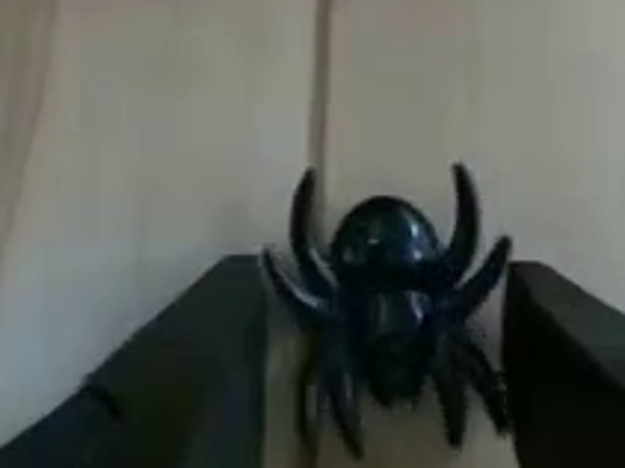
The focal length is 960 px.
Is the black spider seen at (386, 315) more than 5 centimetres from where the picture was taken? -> yes
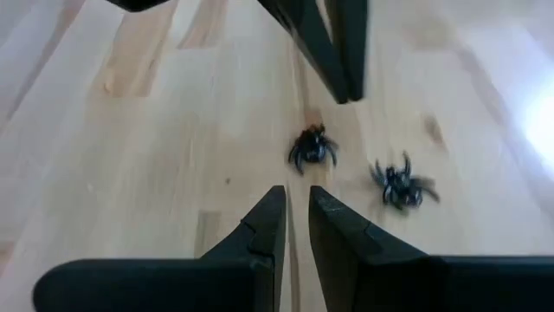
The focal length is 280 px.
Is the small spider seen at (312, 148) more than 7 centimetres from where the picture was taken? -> yes
